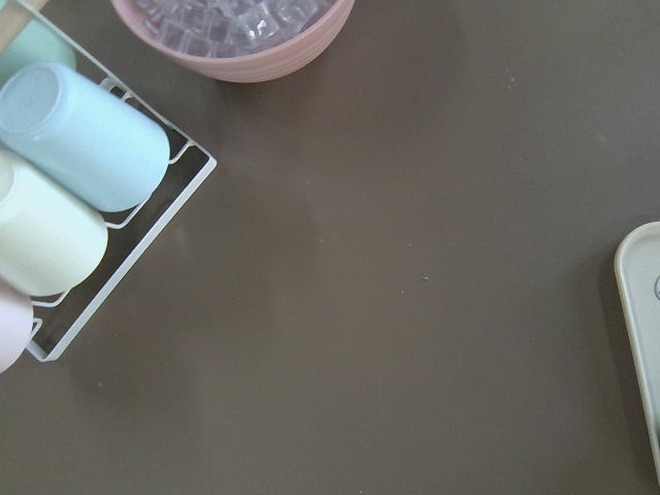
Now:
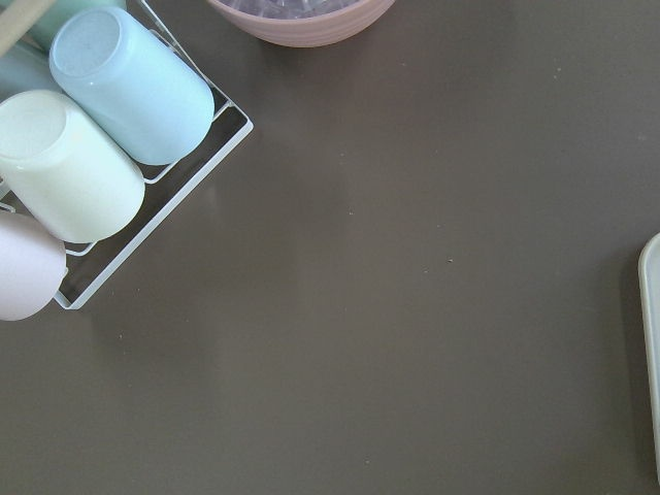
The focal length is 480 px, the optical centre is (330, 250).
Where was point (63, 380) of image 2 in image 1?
[45, 435]
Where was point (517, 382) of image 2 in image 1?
[503, 395]
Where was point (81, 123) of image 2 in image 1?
[31, 177]
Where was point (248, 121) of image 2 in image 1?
[210, 158]
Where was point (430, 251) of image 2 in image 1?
[402, 270]
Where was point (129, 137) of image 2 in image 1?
[83, 187]
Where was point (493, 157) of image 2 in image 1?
[456, 170]
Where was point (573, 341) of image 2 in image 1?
[556, 349]
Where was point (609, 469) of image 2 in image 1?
[607, 478]
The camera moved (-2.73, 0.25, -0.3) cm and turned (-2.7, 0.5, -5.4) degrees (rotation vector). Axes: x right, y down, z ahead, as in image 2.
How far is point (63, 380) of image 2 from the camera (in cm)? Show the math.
Same point in image 1: (45, 435)
Lens distortion: small
With the camera's turn undone = (45, 435) rotated by (2.7, -0.5, 5.4) degrees = (29, 383)
Disparity in x = 29 − 63 = -34 px
Pixels from centre = 29 − 330 = -301 px
Depth = (focal length × move right − pixels from centre × move ahead) ÷ disparity = (480 × (-2.73) − (-301) × (-0.3)) ÷ (-34) = (-1310.4 − 90.3) ÷ (-34) = -1400.7 ÷ (-34) = 41.2 cm
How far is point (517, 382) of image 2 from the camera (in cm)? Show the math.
Same point in image 1: (503, 395)
Lens distortion: small
With the camera's turn undone = (503, 395) rotated by (2.7, -0.5, 5.4) degrees = (483, 385)
Disparity in x = 483 − 517 = -34 px
Pixels from centre = 483 − 330 = 153 px
Depth = (focal length × move right − pixels from centre × move ahead) ÷ disparity = (480 × (-2.73) − 153 × (-0.3)) ÷ (-34) = (-1310.4 − (-45.9)) ÷ (-34) = -1264.5 ÷ (-34) = 37.2 cm
